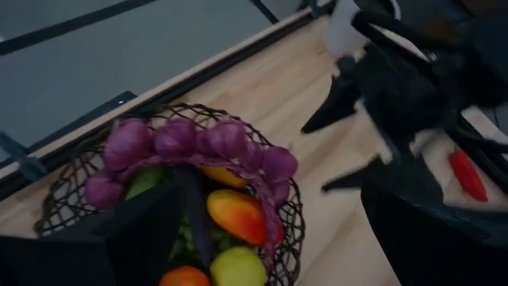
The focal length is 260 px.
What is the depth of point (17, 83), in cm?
116.7
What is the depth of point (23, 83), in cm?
117.4
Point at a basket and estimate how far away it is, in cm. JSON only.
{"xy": [66, 207], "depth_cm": 33.8}
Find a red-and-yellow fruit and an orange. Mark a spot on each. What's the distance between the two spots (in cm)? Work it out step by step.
Red-and-yellow fruit: pixel (235, 210), depth: about 33.6 cm
Orange: pixel (217, 173), depth: about 37.4 cm
Gap in the image plane: about 5.3 cm
Depth gap = 37.4 - 33.6 = 3.8 cm
Total distance = sqrt(gap in the image plane^2 + depth gap^2) = sqrt(5.3^2 + 3.8^2) = 6.5 cm
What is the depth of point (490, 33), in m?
0.184
